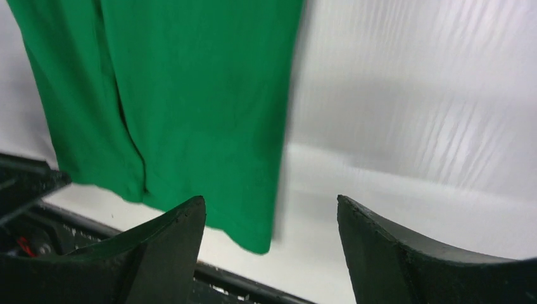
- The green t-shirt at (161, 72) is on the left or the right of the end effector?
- Left.
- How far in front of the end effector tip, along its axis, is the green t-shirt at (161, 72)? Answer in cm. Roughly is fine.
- 9 centimetres.
